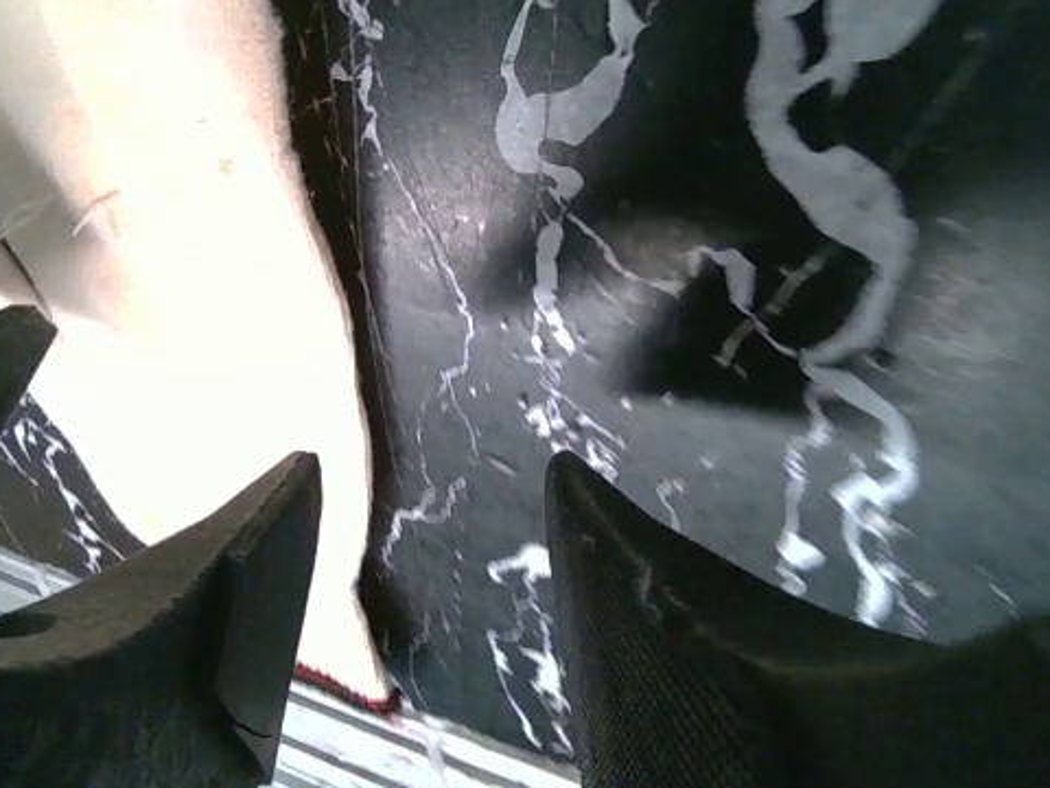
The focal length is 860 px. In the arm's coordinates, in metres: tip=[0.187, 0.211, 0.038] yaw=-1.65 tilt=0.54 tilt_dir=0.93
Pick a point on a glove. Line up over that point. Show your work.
Glove: pixel (141, 217)
Spot straight below the gripper: (501, 385)
Error right in the image: about -0.081 m
Error up in the image: about 0.023 m
Image right, in the arm's axes = (cos(yaw), sin(yaw)) = (cos(-1.65), sin(-1.65)) = (-0.079, -0.997)
Image up, in the arm's axes = (-sin(yaw), cos(yaw)) = (0.997, -0.079)
Move = error right * image right + error up * image up = -0.081 * (-0.079, -0.997) + 0.023 * (0.997, -0.079) = (0.029, 0.079) m
New position = tip + move = (0.187, 0.211) + (0.029, 0.079) = (0.216, 0.290) m
Length of the move = sqrt(0.029^2 + 0.079^2) = 0.084 m
Lined up before moving (within 0.02 m)? 0.084 >= 0.02, so no
